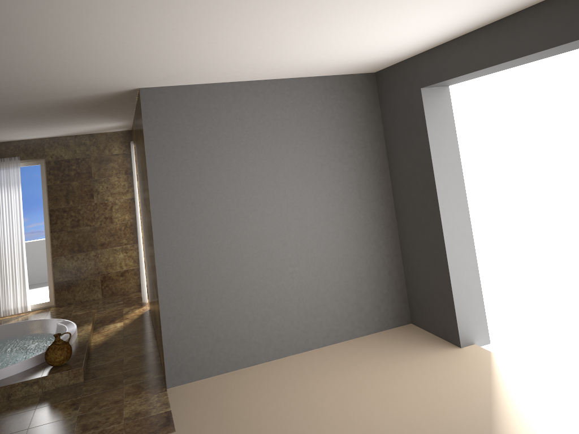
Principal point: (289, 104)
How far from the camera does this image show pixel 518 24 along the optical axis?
3.22 m

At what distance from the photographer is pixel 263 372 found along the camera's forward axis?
4.08 meters

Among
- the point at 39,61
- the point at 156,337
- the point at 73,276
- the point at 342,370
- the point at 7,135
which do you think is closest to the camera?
the point at 39,61

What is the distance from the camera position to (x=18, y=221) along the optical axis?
23.4 ft

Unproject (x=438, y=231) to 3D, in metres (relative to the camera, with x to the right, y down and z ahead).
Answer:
(1.29, 1.10, 4.23)

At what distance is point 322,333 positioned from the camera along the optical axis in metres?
4.46

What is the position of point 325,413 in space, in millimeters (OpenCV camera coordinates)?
(242, 2090, 3300)

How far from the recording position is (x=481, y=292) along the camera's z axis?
4200 millimetres

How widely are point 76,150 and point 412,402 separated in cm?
605

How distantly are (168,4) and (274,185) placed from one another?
8.54 feet

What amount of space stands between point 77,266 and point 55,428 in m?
4.03

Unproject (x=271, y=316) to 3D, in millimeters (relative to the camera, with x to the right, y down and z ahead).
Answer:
(-163, 1883, 4336)

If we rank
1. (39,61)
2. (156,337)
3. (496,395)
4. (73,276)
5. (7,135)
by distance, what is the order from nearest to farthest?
(39,61), (496,395), (156,337), (7,135), (73,276)

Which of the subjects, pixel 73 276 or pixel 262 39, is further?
pixel 73 276

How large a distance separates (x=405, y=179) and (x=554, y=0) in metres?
2.23

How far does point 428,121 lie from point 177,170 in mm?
2231

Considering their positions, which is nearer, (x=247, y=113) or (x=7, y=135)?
(x=247, y=113)

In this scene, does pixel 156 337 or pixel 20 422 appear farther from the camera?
pixel 156 337

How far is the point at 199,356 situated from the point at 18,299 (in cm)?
432

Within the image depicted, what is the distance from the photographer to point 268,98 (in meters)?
4.62

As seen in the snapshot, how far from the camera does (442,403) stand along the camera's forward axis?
3245 millimetres

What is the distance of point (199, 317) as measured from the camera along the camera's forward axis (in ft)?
13.6

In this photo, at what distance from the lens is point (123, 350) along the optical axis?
500 cm
